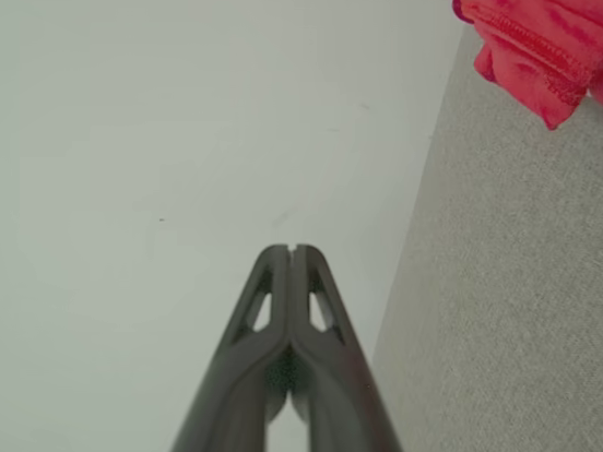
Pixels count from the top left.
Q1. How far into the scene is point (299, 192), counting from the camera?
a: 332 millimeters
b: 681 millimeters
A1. b

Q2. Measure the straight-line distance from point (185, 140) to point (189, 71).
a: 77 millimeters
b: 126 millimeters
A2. a

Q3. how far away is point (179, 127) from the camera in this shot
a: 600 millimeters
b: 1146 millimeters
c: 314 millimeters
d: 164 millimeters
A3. a

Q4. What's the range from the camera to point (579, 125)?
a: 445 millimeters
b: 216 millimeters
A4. b

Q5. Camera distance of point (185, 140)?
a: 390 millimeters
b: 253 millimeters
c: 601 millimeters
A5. c

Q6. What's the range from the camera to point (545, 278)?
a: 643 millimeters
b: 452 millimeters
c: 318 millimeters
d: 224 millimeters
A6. d

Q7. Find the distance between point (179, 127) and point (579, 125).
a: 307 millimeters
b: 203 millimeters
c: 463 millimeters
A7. c

